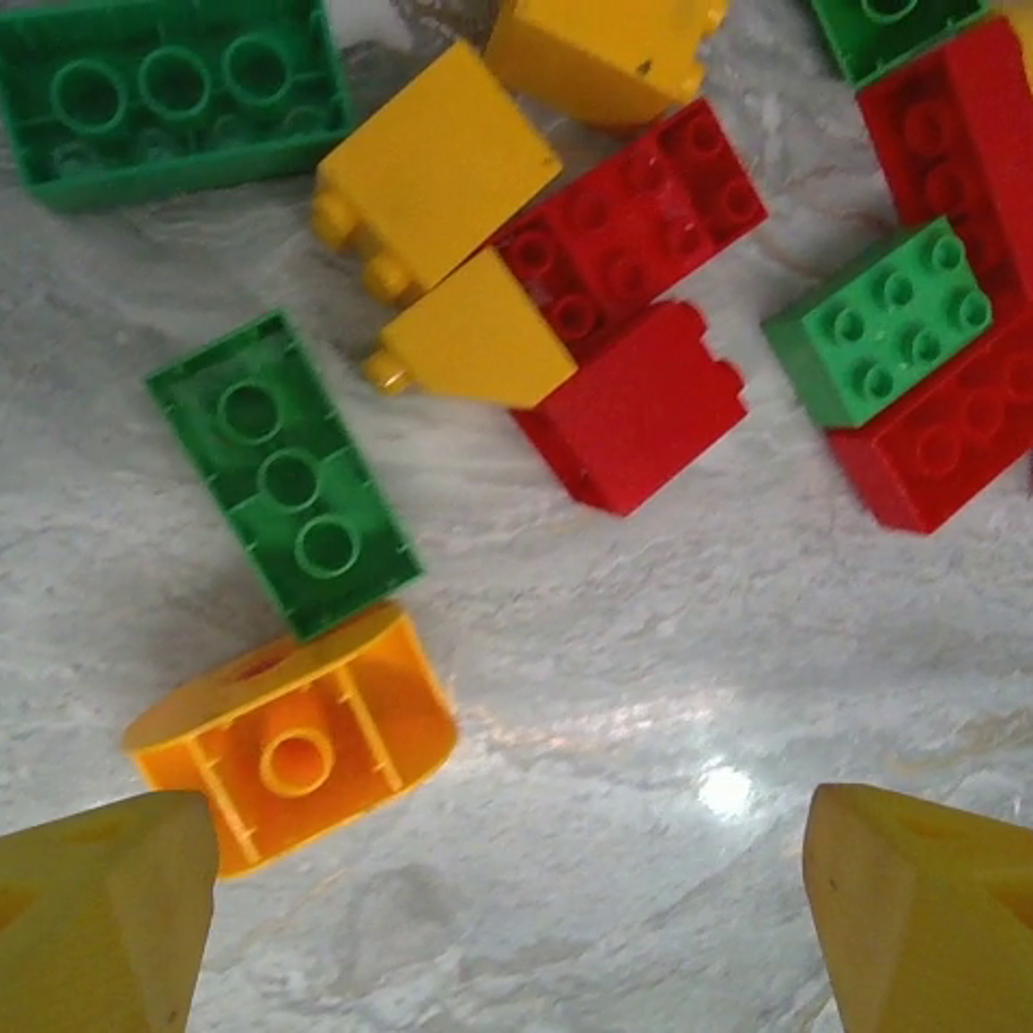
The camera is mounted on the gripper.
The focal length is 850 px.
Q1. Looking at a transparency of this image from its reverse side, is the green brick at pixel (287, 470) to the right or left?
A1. right

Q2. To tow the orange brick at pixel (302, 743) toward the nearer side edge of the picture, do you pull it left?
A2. yes

